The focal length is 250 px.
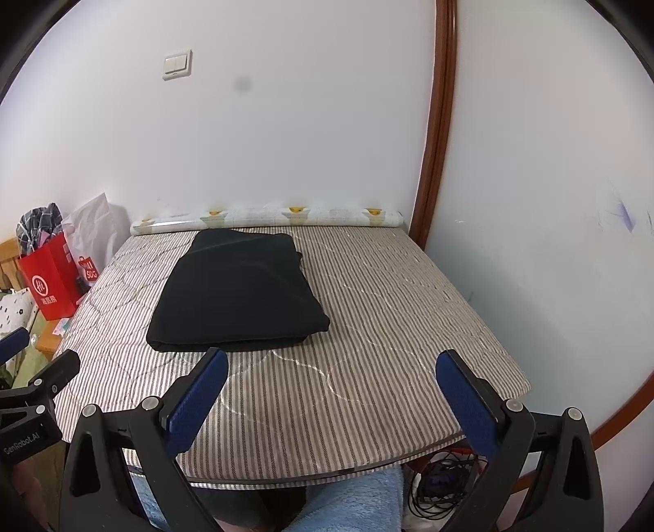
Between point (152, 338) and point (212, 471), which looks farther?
point (152, 338)

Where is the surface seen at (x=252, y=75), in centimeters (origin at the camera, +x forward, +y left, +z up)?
(49.9, 21.7, 54.5)

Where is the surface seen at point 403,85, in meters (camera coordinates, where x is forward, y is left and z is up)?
(0.587, -0.216, 0.578)

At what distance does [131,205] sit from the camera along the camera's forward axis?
23.63 inches

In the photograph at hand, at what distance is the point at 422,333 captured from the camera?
0.413m

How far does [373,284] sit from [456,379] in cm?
44.0

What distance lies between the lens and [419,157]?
72.8cm

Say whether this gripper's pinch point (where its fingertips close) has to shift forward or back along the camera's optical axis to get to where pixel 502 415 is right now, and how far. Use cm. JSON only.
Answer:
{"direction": "back", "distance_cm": 7.0}

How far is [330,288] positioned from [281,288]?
0.467 feet

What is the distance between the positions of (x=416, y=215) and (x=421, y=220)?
23 millimetres

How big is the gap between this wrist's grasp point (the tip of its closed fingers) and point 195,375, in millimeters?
72

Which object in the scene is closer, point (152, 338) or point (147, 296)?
point (152, 338)

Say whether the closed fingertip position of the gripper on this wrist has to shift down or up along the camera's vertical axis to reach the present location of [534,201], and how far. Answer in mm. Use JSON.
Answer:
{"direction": "up", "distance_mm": 200}

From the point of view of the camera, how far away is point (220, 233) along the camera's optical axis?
0.534 m

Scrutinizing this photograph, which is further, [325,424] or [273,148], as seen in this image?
[273,148]

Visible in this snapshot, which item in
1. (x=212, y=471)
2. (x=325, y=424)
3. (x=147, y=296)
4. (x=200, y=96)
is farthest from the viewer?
(x=200, y=96)

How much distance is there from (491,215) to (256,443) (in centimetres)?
68.4

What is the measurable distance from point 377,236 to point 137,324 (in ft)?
2.103

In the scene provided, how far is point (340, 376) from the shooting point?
1.093ft

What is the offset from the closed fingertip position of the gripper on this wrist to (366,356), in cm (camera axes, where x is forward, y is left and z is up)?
(23.5, -5.0, -8.6)

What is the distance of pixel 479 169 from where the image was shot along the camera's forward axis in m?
0.555

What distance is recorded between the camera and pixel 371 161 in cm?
71.1

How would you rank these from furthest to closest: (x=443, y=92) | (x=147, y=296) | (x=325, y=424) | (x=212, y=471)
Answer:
1. (x=443, y=92)
2. (x=147, y=296)
3. (x=325, y=424)
4. (x=212, y=471)

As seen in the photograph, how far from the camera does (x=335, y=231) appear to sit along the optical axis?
28.45 inches

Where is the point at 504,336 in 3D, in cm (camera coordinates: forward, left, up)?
(51.7, -43.5, -15.4)

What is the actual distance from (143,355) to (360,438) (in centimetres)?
34.5

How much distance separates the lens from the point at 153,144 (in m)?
0.526
